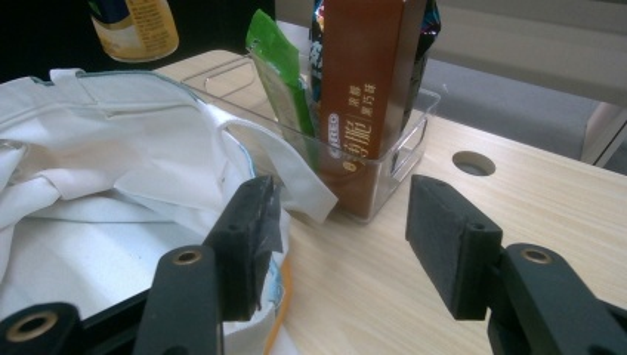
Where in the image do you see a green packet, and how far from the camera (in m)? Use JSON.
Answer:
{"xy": [277, 82], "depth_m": 0.273}

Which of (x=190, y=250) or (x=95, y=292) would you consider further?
(x=95, y=292)

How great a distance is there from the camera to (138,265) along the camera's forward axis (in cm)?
26.7

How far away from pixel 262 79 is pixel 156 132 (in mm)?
113

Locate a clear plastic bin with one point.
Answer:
(410, 144)

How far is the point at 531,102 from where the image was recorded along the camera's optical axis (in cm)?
192.2

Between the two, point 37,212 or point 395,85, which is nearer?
point 395,85

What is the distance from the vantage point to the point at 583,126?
1731mm

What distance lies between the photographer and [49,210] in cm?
29.7

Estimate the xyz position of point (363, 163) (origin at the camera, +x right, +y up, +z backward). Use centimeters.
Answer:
(4.1, 1.2, -26.4)

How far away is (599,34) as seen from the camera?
3.723 feet

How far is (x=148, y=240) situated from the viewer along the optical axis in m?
0.287

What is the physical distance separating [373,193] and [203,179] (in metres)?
0.165

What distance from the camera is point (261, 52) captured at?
0.287m

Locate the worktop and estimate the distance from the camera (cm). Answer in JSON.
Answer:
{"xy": [475, 164], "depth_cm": 39.9}

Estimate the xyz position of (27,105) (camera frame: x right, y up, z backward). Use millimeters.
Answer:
(-258, 65, -289)

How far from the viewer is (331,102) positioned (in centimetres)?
24.9

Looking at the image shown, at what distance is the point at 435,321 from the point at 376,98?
17.1cm

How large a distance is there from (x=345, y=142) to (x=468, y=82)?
2189 mm

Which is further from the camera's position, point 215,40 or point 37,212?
point 215,40
